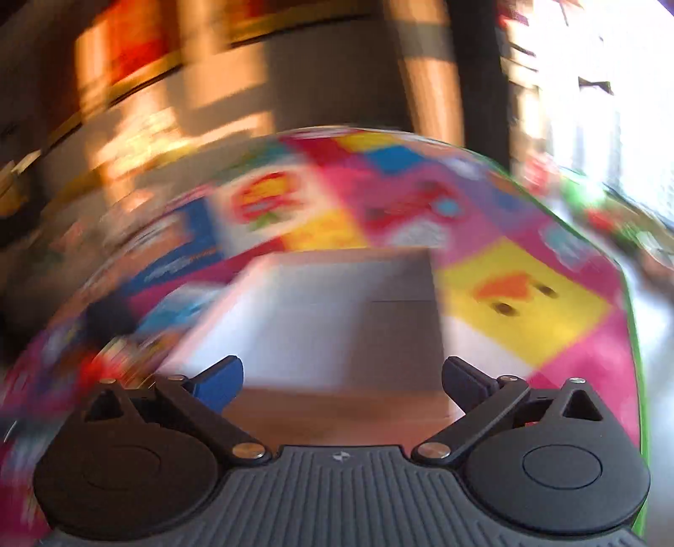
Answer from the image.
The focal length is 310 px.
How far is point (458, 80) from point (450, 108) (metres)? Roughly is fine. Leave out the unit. 0.13
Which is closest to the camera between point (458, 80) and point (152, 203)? point (458, 80)
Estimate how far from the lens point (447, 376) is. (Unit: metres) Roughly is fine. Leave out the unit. 0.12
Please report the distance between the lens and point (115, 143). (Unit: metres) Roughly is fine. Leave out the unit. 1.42
